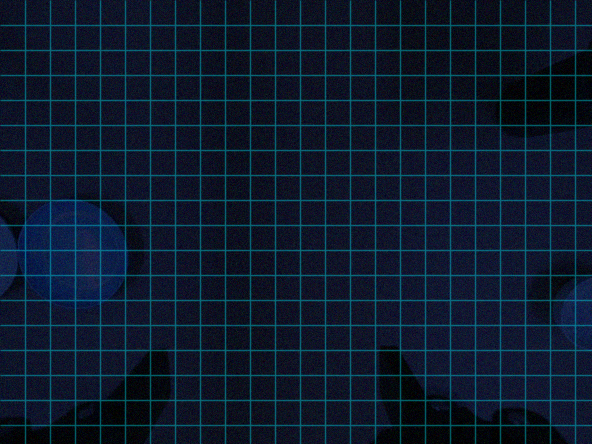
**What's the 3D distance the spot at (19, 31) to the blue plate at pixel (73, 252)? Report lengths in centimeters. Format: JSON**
{"result_cm": 39}

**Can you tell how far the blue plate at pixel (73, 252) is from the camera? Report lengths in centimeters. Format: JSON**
{"result_cm": 65}

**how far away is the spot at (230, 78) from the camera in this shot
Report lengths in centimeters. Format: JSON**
{"result_cm": 61}

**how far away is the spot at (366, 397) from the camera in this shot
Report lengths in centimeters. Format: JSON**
{"result_cm": 68}

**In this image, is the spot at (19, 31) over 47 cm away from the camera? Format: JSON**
{"result": true}

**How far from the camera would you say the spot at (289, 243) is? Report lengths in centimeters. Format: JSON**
{"result_cm": 64}

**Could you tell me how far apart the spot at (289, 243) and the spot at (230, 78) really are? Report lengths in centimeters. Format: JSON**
{"result_cm": 30}

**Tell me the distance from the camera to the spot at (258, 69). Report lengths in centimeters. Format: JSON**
{"result_cm": 61}

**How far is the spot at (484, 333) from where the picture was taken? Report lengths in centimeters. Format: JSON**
{"result_cm": 65}

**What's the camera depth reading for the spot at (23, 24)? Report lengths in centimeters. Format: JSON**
{"result_cm": 61}

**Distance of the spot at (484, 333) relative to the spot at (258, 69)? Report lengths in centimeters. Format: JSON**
{"result_cm": 62}

